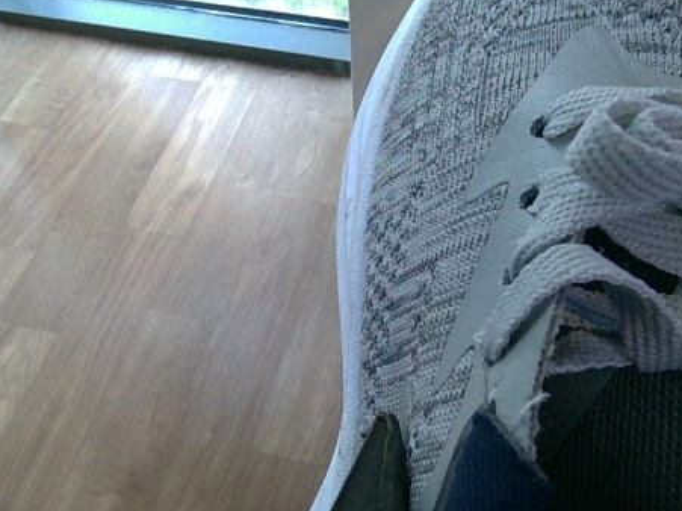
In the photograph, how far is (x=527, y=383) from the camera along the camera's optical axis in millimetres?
63

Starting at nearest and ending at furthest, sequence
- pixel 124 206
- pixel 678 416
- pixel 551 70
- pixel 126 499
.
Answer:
pixel 678 416 → pixel 551 70 → pixel 126 499 → pixel 124 206

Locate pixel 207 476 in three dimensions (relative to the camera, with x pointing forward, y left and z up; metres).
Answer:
(0.671, 0.152, -0.252)

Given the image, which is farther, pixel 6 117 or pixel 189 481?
pixel 6 117

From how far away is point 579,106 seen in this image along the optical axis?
3.42 inches

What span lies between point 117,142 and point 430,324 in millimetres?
1014

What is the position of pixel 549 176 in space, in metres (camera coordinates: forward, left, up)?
(0.083, -0.029, 0.011)

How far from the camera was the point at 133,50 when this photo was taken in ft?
3.73

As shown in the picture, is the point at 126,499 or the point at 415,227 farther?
the point at 126,499

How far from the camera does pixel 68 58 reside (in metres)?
1.14

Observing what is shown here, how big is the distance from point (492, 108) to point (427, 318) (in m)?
0.04

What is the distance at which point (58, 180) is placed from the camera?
96.9cm

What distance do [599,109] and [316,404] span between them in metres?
0.67

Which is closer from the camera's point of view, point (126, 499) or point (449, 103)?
point (449, 103)

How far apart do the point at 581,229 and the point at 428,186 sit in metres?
0.03

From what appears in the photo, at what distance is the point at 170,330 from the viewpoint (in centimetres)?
79.1

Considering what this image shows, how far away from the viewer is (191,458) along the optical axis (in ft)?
2.25

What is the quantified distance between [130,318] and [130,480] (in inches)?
8.71

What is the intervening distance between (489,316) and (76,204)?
3.157 feet

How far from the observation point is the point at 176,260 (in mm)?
859

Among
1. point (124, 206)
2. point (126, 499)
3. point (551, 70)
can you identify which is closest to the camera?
point (551, 70)

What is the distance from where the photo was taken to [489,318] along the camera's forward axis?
0.251 ft

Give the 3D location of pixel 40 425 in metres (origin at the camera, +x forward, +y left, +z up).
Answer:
(0.724, 0.367, -0.208)
